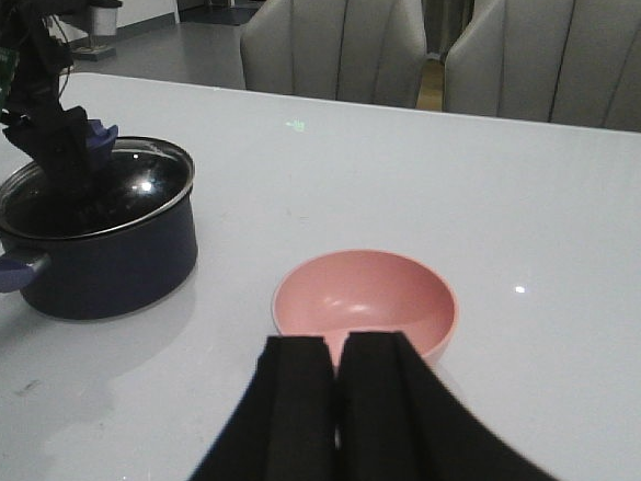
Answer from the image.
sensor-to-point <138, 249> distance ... 17.2 inches
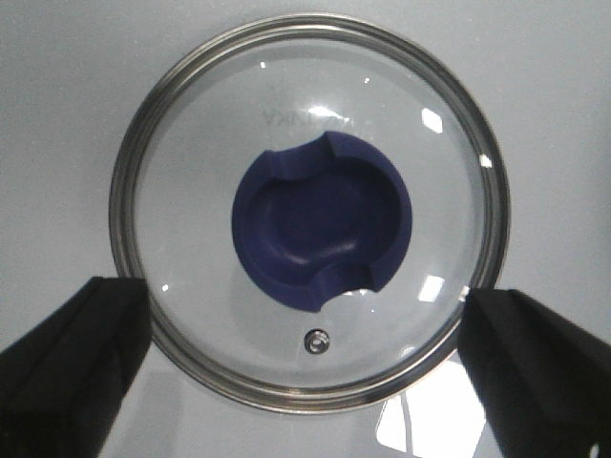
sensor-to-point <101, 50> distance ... 8.4 inches
